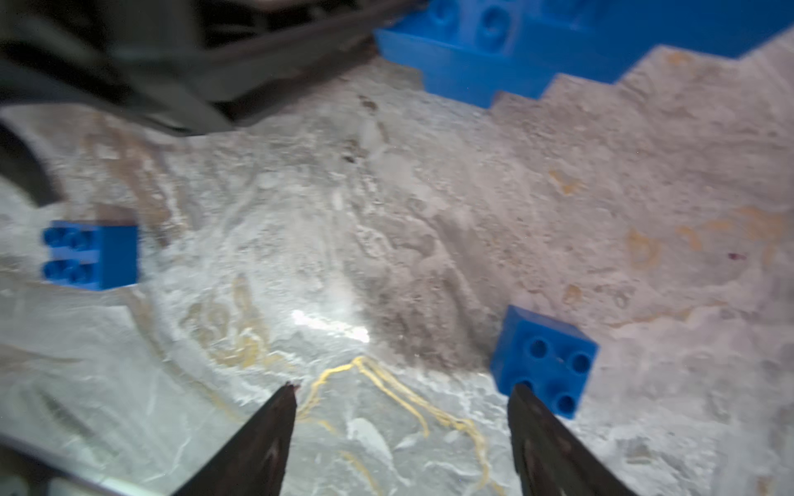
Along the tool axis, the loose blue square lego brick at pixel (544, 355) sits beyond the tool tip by 1.8 centimeters.
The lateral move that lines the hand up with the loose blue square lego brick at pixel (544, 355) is 5.7 centimeters to the right.
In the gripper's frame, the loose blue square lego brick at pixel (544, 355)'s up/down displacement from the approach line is 0.1 centimeters up.
